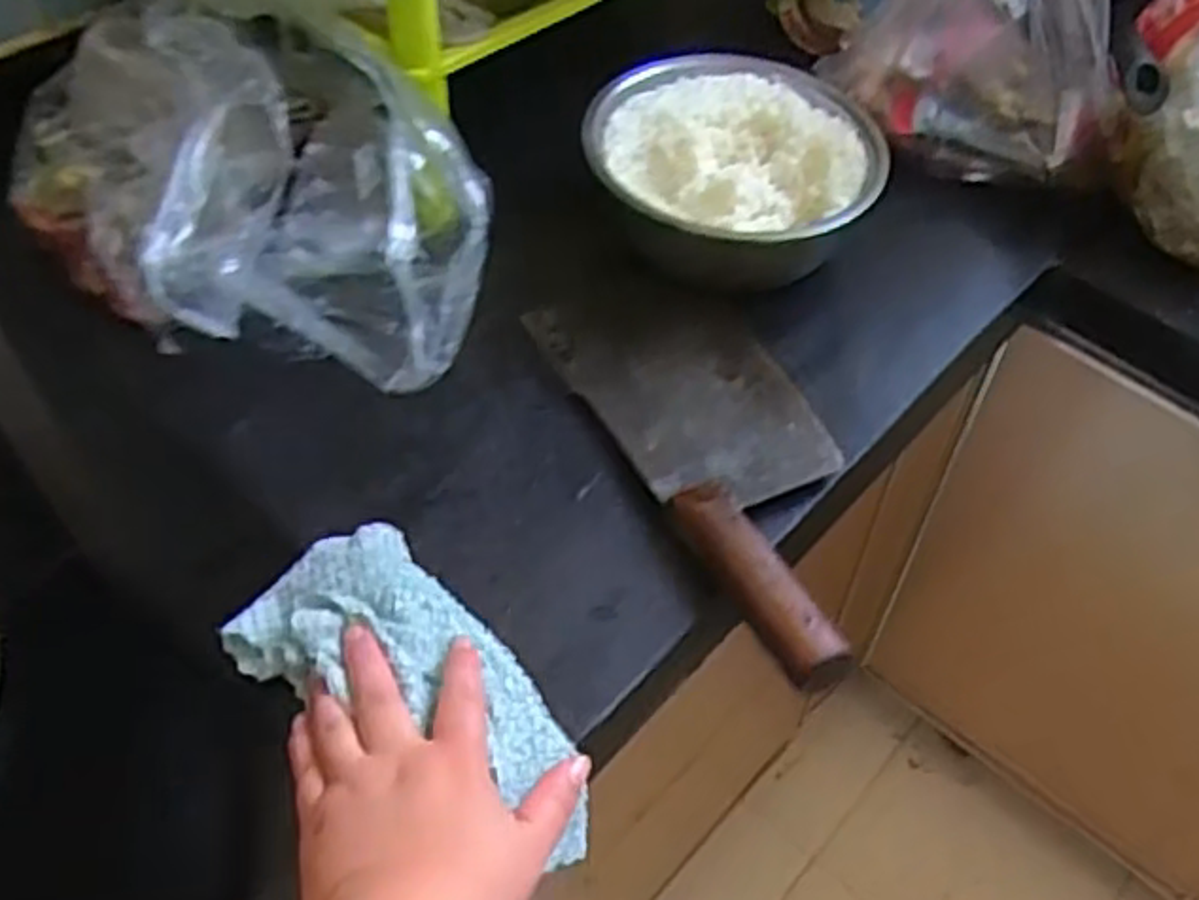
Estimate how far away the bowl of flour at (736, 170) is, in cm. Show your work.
Edges: (585, 159), (890, 159)
Physical size ~ 19.8 cm
Size in the image = 890 - 585 = 305 px
Focal length ~ 1080 px
Depth = focal length * physical size / size in the image = 1080 * 19.8 / 305 = 70.1 cm
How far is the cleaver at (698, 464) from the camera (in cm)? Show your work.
Edges: (571, 293), (853, 660)
Physical size ~ 25.7 cm
Size in the image = sqrt((853 - 571)**2 + (660 - 293)**2) = 463 px
Depth = focal length * physical size / size in the image = 1080 * 25.7 / 463 = 59.9 cm
